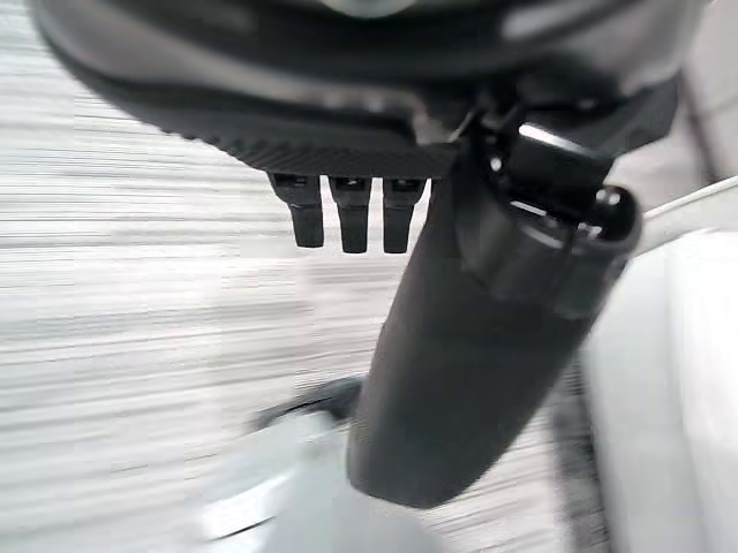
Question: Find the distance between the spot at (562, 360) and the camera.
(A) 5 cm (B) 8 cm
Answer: B

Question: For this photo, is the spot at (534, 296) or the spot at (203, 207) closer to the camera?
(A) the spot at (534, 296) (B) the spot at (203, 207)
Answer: A

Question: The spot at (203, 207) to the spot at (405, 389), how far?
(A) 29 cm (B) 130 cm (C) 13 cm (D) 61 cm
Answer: D

